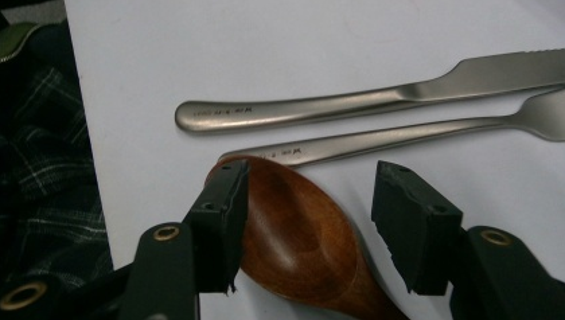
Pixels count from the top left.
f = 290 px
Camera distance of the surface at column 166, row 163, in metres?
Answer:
0.138 metres
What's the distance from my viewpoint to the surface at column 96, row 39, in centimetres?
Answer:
18.5 centimetres
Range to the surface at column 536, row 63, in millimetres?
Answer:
127 millimetres
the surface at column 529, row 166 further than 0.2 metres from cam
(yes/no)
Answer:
no
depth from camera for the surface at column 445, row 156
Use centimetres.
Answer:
11.8 centimetres
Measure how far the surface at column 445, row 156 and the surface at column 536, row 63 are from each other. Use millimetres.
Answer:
61 millimetres
